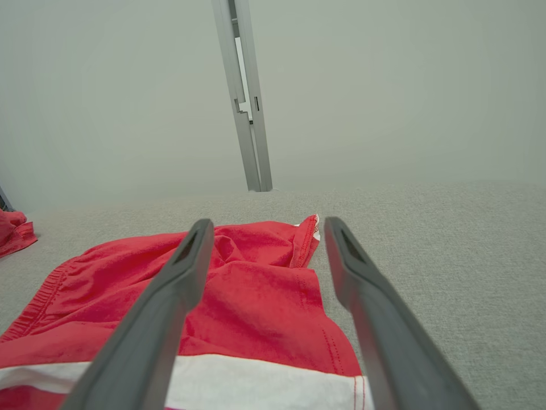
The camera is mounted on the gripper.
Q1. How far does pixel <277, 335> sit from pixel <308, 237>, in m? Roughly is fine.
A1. 0.13

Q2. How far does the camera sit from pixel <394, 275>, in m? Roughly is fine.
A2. 0.28

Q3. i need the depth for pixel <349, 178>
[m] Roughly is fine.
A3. 0.79

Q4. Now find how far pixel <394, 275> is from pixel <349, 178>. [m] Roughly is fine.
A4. 0.53

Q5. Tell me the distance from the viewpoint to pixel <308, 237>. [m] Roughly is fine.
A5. 0.32

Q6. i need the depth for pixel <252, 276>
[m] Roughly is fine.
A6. 0.25

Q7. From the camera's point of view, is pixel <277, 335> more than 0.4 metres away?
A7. no

